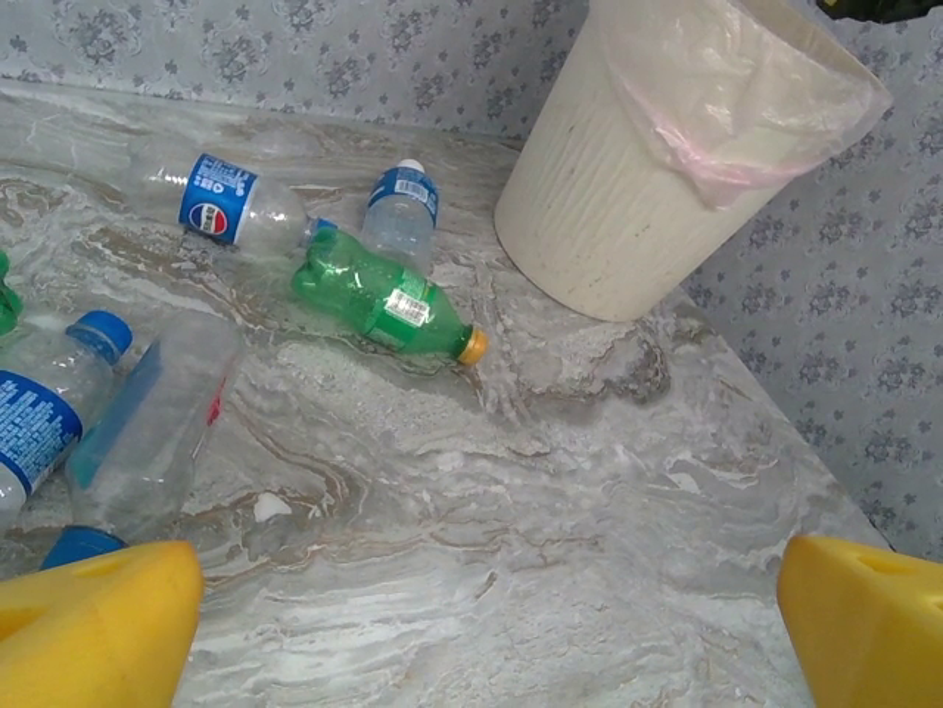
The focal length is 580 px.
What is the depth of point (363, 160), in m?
0.621
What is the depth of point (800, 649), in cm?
8.8
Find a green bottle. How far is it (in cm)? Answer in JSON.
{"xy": [385, 301], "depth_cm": 43.0}
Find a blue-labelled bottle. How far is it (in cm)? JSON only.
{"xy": [56, 375], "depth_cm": 29.3}
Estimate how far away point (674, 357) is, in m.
0.646
